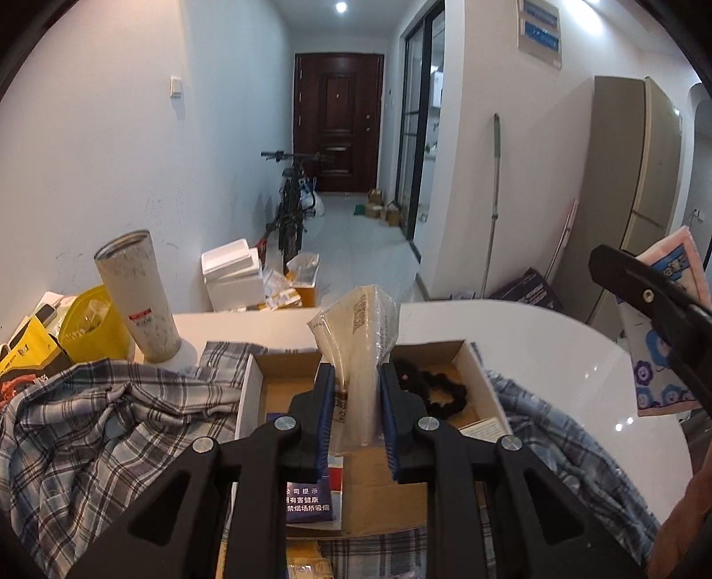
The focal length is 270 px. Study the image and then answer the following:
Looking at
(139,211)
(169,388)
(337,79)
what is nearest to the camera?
(169,388)

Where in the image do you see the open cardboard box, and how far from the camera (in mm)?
[479,379], 257 mm

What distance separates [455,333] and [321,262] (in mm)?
1825

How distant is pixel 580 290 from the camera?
1.292m

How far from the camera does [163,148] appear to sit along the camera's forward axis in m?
0.739

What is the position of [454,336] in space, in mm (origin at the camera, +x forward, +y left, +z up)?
(383, -144, -52)

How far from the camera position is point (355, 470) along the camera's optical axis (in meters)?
0.214

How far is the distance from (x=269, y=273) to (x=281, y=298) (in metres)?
0.362

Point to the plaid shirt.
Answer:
(89, 428)

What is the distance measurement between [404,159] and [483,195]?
5.020 ft

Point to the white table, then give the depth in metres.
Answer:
[556,356], 0.343 metres

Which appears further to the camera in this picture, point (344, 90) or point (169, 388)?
point (344, 90)

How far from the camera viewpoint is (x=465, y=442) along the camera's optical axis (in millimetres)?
65

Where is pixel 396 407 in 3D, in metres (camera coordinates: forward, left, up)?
(0.082, -0.013, -0.034)

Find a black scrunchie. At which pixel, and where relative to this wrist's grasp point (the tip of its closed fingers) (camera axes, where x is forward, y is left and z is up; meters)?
(438, 390), offset (0.151, -0.092, -0.064)

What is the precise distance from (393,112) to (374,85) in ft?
2.673

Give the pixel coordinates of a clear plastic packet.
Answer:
[356,330]

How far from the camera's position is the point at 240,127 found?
1481mm

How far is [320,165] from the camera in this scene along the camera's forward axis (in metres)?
3.538

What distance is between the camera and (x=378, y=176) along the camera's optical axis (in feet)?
11.887

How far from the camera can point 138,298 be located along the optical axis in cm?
24.5

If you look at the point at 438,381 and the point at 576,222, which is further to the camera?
the point at 576,222
